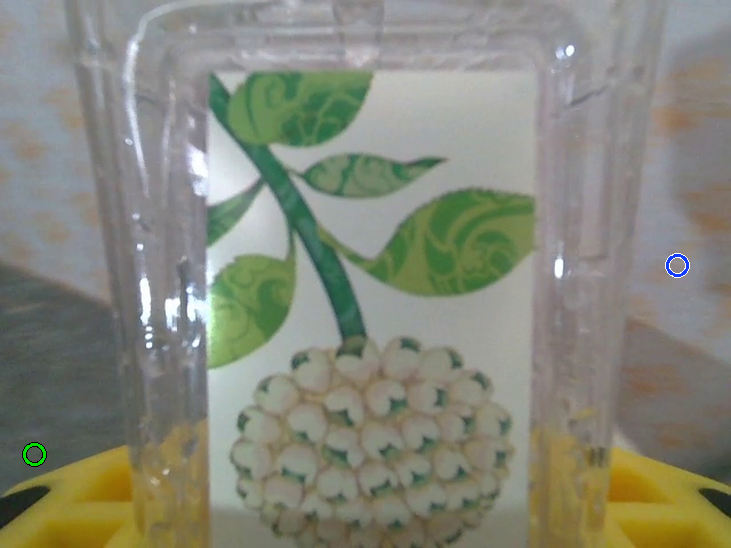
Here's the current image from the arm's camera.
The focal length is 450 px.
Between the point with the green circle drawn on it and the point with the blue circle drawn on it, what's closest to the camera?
The point with the blue circle drawn on it.
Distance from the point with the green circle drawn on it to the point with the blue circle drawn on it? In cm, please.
~65.0 cm.
